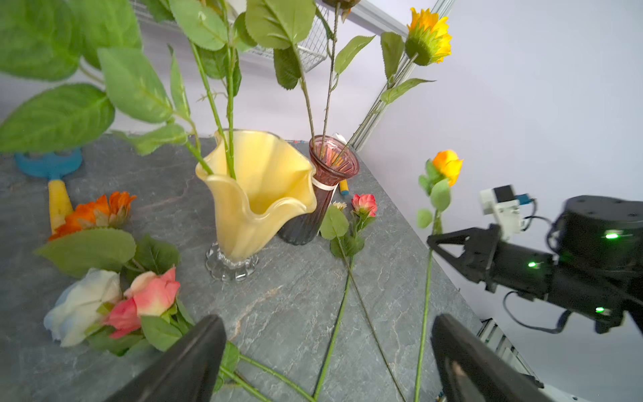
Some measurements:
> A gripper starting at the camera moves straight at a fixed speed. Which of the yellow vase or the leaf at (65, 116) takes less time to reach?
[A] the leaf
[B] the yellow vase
A
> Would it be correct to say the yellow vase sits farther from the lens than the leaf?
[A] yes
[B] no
A
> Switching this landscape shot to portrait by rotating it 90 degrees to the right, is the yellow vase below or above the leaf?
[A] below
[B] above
A
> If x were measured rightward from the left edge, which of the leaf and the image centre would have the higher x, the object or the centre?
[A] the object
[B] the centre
B
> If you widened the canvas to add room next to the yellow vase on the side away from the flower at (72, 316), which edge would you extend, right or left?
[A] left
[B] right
B
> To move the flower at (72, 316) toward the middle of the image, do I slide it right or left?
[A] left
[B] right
B
